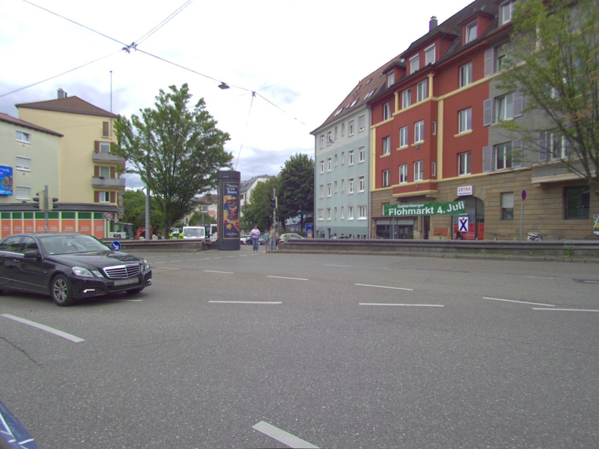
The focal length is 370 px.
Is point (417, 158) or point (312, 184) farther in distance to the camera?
point (312, 184)

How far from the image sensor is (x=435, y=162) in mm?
30953

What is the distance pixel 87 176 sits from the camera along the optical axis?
43219mm

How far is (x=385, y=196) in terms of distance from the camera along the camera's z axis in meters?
37.5

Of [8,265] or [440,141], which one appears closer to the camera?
[8,265]

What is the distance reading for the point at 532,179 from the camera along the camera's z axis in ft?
74.0

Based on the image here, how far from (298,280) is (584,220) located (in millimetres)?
18951

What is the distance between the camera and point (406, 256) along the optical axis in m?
16.5

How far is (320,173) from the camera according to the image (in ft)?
168

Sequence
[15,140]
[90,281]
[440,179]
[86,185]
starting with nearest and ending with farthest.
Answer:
[90,281]
[440,179]
[15,140]
[86,185]

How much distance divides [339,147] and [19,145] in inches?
1359

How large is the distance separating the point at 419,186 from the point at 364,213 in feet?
33.2

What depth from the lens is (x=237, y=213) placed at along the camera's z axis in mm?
23153

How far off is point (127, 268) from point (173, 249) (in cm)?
1595

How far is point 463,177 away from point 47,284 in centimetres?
2756

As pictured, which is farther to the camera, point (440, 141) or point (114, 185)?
point (114, 185)

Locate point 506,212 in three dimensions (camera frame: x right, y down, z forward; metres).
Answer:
(14.13, -0.82, 25.77)

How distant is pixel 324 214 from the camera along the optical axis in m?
49.8

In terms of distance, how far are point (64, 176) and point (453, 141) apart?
134 ft

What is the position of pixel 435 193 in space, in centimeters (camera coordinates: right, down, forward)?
(1113, -247, 3084)

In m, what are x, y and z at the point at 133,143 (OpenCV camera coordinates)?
(-10.36, -4.92, 23.02)

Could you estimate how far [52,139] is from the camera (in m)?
41.1

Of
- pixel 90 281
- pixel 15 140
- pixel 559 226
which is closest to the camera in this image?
pixel 90 281
